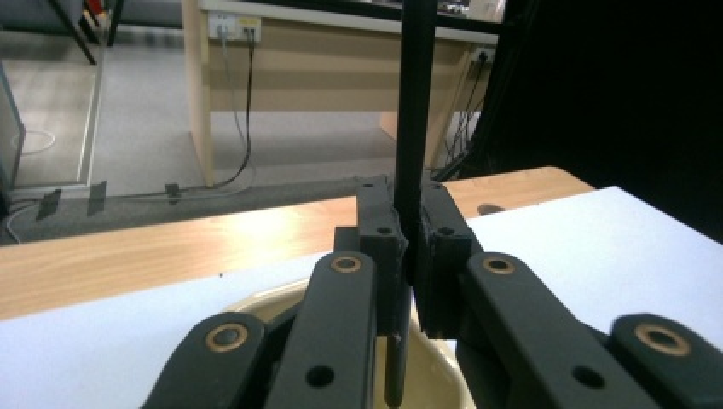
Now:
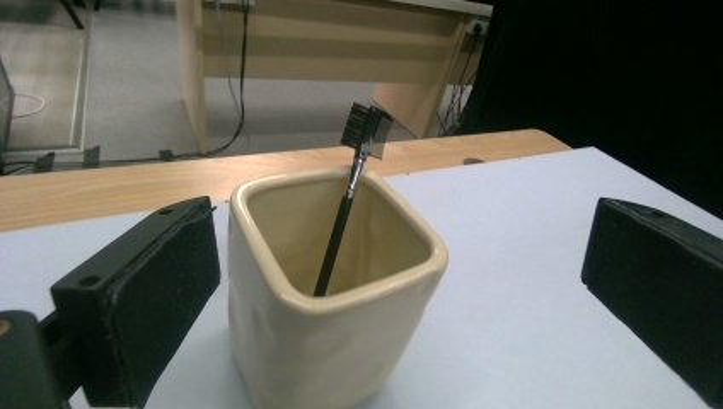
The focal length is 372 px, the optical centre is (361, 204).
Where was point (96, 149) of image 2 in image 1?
[102, 184]
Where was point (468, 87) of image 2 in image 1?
[475, 114]
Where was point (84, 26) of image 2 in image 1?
[97, 62]
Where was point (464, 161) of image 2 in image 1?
[480, 208]
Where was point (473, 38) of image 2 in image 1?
[478, 66]
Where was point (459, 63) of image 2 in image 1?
[466, 91]
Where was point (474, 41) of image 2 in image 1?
[480, 69]
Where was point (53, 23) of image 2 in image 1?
[68, 59]
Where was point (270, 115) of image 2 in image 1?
[276, 145]
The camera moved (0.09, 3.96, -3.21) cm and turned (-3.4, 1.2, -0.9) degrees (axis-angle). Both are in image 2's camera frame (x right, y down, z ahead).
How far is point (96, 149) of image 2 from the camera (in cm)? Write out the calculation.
Match in image 1: (102, 184)
Lens distortion: small
Without the rotation = (102, 184) rotated by (3.4, -1.2, 0.9) degrees = (89, 157)
Disparity in y = 157 − 149 = 8 px, too small to triangulate
Depth ≈ 150.2 cm
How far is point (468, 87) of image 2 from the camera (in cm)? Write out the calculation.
Match in image 1: (475, 114)
Lens distortion: small
Without the rotation = (475, 114) rotated by (3.4, -1.2, 0.9) degrees = (470, 93)
Disparity in y = 93 − 87 = 6 px, too small to triangulate
Depth ≈ 193.2 cm
